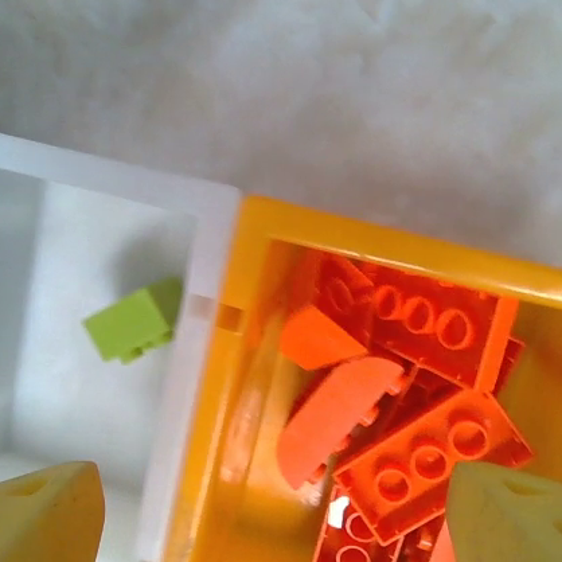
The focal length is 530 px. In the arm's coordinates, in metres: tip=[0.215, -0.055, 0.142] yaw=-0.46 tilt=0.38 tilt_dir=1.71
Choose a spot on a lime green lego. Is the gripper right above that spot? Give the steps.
Lime green lego: pixel (135, 326)
Spot straight below the gripper: (333, 351)
Offset right in the picture ≈ -0.077 m
Offset up in the picture ≈ 0.005 m
Picture right, in the arm's axes = (cos(yaw), sin(yaw)) = (cos(-0.46), sin(-0.46)) = (0.896, -0.444)
Picture up, in the arm's axes = (-sin(yaw), cos(yaw)) = (0.444, 0.896)
Move = offset right × picture right + offset up × picture up = -0.077 × (0.896, -0.444) + 0.005 × (0.444, 0.896) = (-0.067, 0.039) m
Target = tip + move = (0.215, -0.055) + (-0.067, 0.039) = (0.148, -0.016) m
Length of the move = √((-0.067)² + 0.039²) = 0.078 m
Lined up (within 0.02 m)? 0.078 ≥ 0.02, so no
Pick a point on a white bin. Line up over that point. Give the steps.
White bin: pixel (4, 238)
Spot straight below the gripper: (333, 351)
Offset right in the picture ≈ -0.143 m
Offset up in the picture ≈ 0.039 m
Picture right, in the arm's axes = (cos(yaw), sin(yaw)) = (cos(-0.46), sin(-0.46)) = (0.896, -0.444)
Picture up, in the arm's axes = (-sin(yaw), cos(yaw)) = (0.444, 0.896)
Move = offset right × picture right + offset up × picture up = -0.143 × (0.896, -0.444) + 0.039 × (0.444, 0.896) = (-0.111, 0.098) m
Target = tip + move = (0.215, -0.055) + (-0.111, 0.098) = (0.104, 0.043) m
Length of the move = √((-0.111)² + 0.098²) = 0.148 m
Lined up before the move (within 0.02 m)? 0.148 ≥ 0.02, so no
